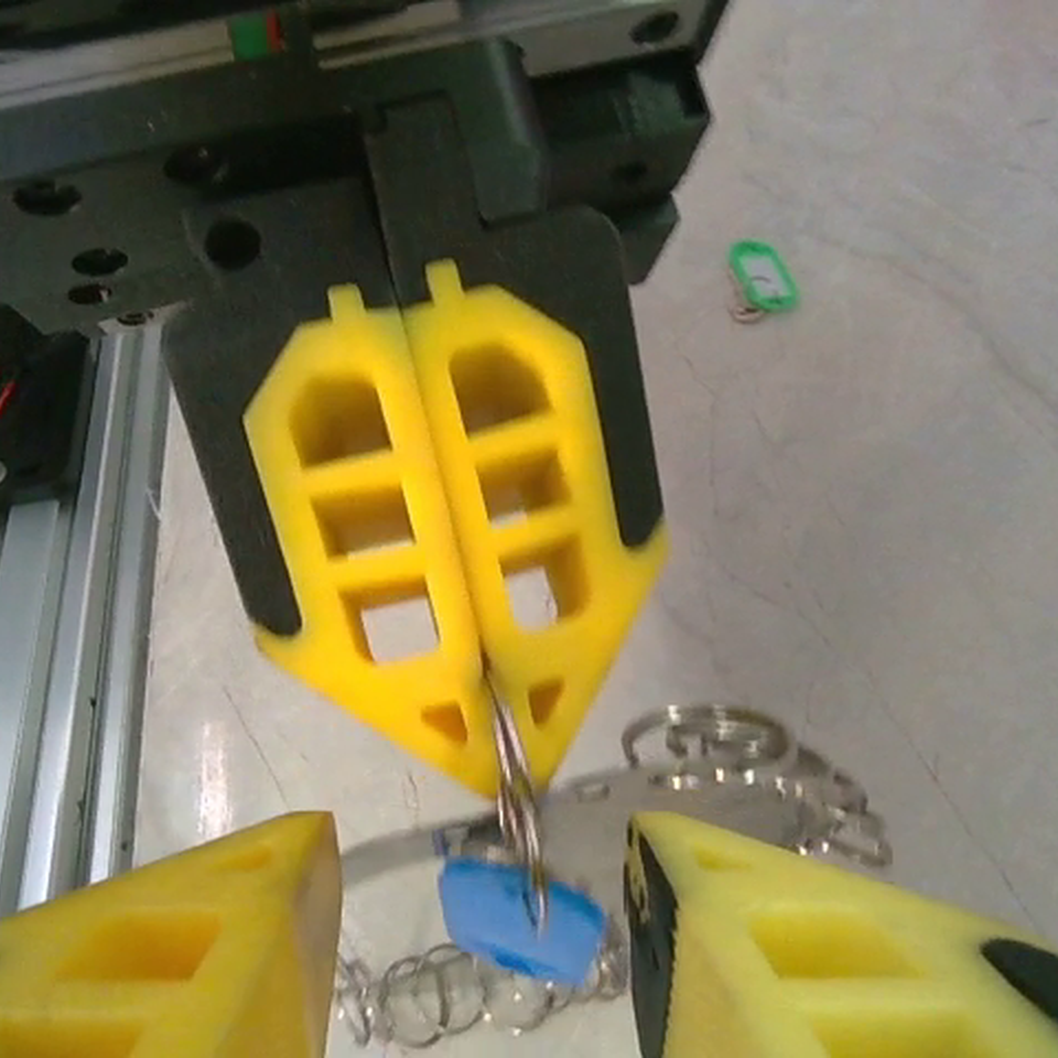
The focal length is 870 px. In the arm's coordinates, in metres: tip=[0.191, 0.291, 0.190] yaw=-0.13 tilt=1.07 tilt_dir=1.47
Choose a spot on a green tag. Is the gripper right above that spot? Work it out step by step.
Green tag: pixel (765, 281)
Where the gripper would land: (489, 890)
Error right in the image: about 0.123 m
Error up in the image: about 0.292 m
Image right, in the arm's axes = (cos(yaw), sin(yaw)) = (cos(-0.13), sin(-0.13)) = (0.992, -0.130)
Image up, in the arm's axes = (-sin(yaw), cos(yaw)) = (0.130, 0.992)
Move = error right * image right + error up * image up = 0.123 * (0.992, -0.130) + 0.292 * (0.130, 0.992) = (0.160, 0.274) m
Goal = tip + move = (0.191, 0.291) + (0.160, 0.274) = (0.351, 0.565) m
Length of the move = sqrt(0.160^2 + 0.274^2) = 0.317 m
Lined up (within 0.02 m)? 0.317 >= 0.02, so no
